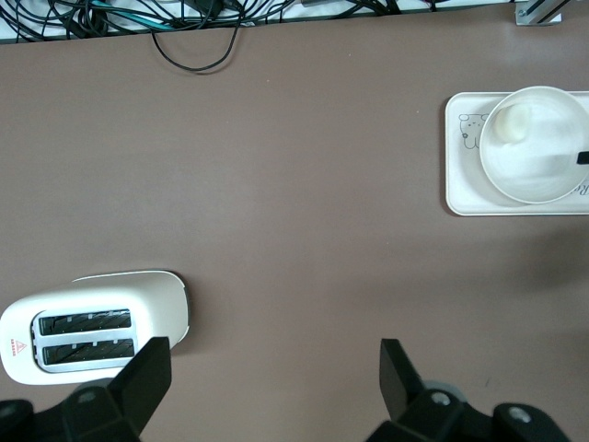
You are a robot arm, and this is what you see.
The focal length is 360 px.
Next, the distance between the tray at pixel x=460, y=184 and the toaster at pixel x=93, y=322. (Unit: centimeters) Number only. 64.3
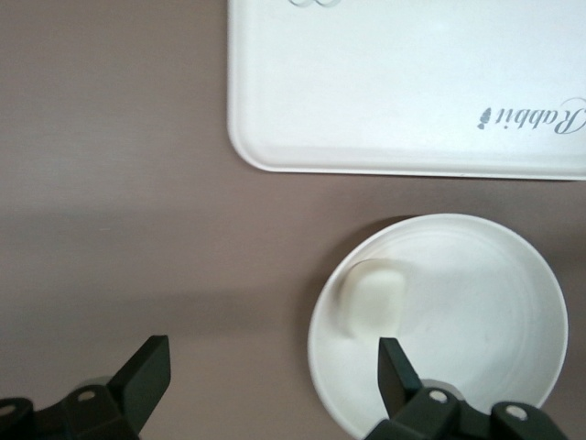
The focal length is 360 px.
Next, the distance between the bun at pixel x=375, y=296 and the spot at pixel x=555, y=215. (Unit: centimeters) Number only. 15.8
